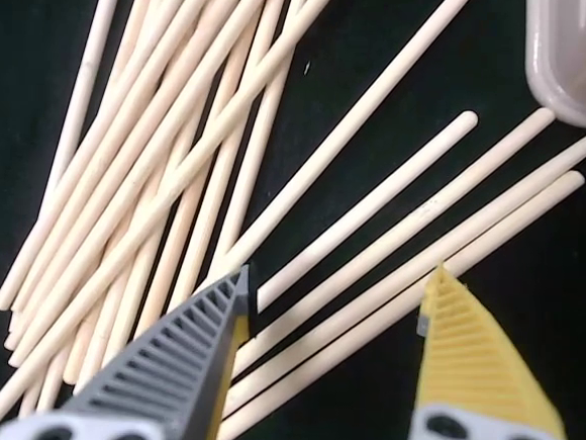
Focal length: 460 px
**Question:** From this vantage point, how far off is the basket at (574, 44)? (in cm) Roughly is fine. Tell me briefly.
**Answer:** Roughly 13 centimetres from the viewpoint.

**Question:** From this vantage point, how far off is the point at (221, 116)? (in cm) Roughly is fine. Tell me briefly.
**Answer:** Roughly 15 centimetres from the viewpoint.

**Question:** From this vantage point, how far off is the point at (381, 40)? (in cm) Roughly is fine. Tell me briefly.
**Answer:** Roughly 15 centimetres from the viewpoint.

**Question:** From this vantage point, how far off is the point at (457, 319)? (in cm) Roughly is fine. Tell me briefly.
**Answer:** Roughly 11 centimetres from the viewpoint.

